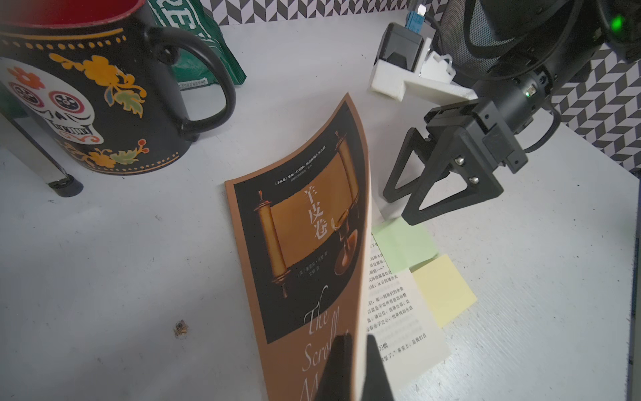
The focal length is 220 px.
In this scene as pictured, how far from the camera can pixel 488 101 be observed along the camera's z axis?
0.550 feet

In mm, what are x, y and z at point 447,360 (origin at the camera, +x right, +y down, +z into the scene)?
(103, 126, 199)

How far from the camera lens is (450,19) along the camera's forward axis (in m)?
0.463

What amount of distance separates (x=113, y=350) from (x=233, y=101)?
0.668ft

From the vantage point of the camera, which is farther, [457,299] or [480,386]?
[457,299]

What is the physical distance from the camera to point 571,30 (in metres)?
0.174

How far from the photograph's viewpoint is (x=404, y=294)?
0.723 ft

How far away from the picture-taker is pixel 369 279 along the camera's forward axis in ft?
0.725

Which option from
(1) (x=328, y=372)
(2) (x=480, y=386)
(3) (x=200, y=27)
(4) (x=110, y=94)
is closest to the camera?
(1) (x=328, y=372)

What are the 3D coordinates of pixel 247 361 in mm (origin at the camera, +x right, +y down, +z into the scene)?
(-66, 111, 174)

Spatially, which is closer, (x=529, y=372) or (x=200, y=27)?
(x=529, y=372)

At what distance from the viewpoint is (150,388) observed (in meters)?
0.154

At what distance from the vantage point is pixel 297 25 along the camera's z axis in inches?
18.08

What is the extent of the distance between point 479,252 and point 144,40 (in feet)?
1.207

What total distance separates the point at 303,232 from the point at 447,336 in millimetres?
161

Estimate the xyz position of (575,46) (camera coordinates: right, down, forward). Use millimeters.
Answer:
(192, -121, 177)

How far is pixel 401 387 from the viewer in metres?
0.184

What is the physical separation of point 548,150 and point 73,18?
2.190ft

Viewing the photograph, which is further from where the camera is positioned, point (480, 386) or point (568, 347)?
point (568, 347)

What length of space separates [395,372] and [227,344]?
0.139 m

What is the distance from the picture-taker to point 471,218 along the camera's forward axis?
0.290 m

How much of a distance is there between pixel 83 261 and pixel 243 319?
13.8 cm

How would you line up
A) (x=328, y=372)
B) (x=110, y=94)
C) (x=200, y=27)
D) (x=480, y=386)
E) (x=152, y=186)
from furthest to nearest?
(x=200, y=27) > (x=152, y=186) > (x=480, y=386) > (x=110, y=94) > (x=328, y=372)
